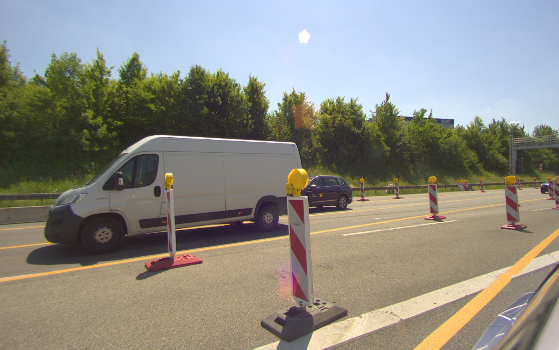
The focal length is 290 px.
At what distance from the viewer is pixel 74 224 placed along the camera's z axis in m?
5.82

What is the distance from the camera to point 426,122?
137ft

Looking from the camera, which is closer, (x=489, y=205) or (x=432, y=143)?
(x=489, y=205)

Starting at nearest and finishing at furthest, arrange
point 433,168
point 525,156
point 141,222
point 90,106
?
point 141,222 → point 90,106 → point 433,168 → point 525,156

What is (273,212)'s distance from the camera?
27.0 ft

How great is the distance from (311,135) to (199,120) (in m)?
14.5

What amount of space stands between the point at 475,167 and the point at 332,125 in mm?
29389

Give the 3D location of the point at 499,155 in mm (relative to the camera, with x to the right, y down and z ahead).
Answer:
(39917, -2732, 51599)

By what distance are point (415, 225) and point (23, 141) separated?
2528 cm

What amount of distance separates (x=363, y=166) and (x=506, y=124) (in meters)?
43.8

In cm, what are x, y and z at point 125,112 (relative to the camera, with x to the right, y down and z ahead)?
(-1343, -508, 2585)

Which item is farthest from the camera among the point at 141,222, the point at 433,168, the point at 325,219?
the point at 433,168

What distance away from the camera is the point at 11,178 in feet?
60.4

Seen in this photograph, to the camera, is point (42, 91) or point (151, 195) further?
point (42, 91)

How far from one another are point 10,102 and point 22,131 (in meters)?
2.05

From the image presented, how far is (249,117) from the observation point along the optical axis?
97.2ft

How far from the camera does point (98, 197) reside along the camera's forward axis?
5.96 m

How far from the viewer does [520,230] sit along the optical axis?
8173 millimetres

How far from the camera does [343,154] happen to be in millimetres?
34389

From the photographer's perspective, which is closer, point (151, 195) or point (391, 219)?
point (151, 195)

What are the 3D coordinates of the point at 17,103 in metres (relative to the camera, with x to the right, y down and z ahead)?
(-18.63, -4.74, 20.81)

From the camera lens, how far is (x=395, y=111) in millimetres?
42510

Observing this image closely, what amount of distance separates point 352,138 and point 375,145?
4045 mm
